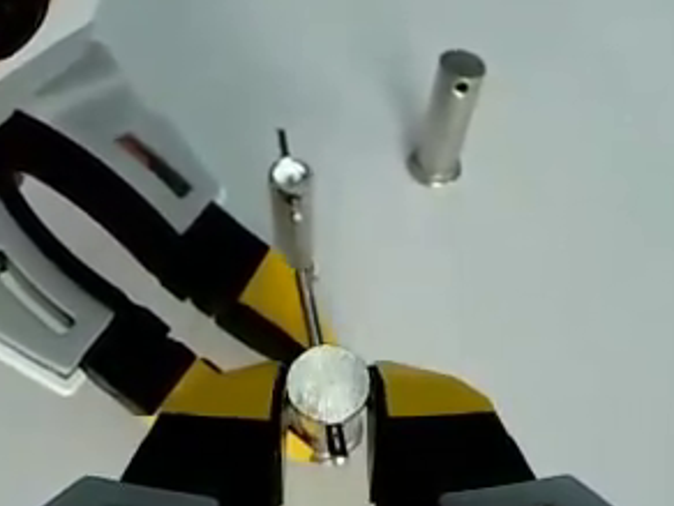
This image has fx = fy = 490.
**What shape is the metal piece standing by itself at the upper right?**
It is a cylinder with a wider rim at its base.

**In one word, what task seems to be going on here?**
Assembly

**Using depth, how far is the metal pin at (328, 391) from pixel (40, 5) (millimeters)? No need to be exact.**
107

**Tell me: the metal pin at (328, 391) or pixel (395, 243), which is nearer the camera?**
metal pin at (328, 391)

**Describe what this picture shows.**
Black and yellow gripper fingers hold a shiny metal piece above a pale surface, with another gripper at the left and more metal pieces nearby.

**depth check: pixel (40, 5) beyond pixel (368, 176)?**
Nope

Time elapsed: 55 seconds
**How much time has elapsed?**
55 seconds have elapsed.

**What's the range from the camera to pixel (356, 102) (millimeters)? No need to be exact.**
255

